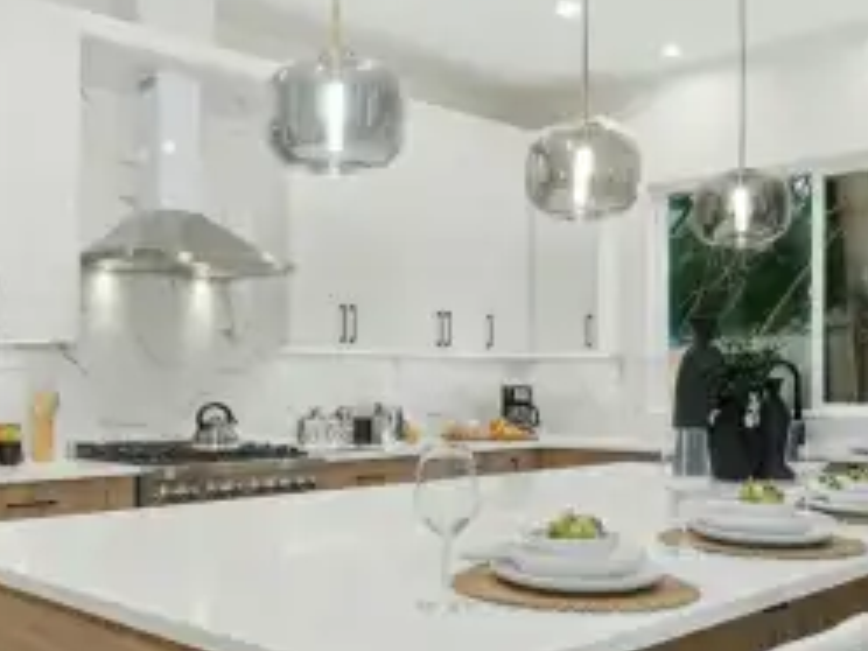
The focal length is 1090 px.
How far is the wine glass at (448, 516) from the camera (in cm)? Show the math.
Edge pixels: (443, 441), (443, 610)
Actual size: about 25.4 cm
Size in pixels = 610 - 441 = 169 px
Depth = focal length * actual size / size in pixels = 1090 * 25.4 / 169 = 163.8 cm
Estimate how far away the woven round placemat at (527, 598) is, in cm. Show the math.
Edge pixels: (451, 585), (698, 598)
Actual size: about 35.6 cm
Size in pixels = sqrt((698 - 451)^2 + (598 - 585)^2) = 247 px
Depth = focal length * actual size / size in pixels = 1090 * 35.6 / 247 = 157.1 cm
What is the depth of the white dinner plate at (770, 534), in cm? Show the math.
Edge pixels: (687, 531), (836, 531)
Actual size: about 27.5 cm
Size in pixels = 836 - 687 = 149 px
Depth = focal length * actual size / size in pixels = 1090 * 27.5 / 149 = 201.2 cm
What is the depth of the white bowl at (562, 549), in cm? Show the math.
Edge pixels: (515, 551), (623, 552)
Actual size: about 16.1 cm
Size in pixels = sqrt((623 - 515)^2 + (552 - 551)^2) = 108 px
Depth = focal length * actual size / size in pixels = 1090 * 16.1 / 108 = 162.5 cm
